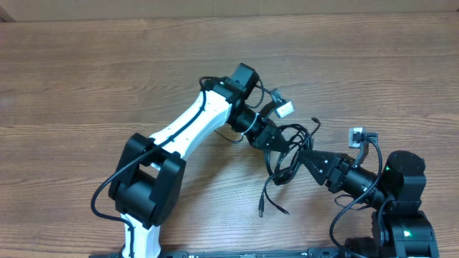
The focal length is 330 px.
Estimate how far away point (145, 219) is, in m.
0.50
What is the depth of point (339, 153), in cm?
67.5
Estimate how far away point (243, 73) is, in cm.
70.0
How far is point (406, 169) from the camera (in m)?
0.52
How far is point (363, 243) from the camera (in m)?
0.70
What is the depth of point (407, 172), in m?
0.52
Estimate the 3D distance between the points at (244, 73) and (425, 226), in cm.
43.0
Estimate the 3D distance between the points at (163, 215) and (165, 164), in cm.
9.1
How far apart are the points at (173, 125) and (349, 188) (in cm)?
34.8
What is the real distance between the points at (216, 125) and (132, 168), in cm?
18.6
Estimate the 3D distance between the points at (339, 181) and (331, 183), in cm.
1.5
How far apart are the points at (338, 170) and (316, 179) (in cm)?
5.2
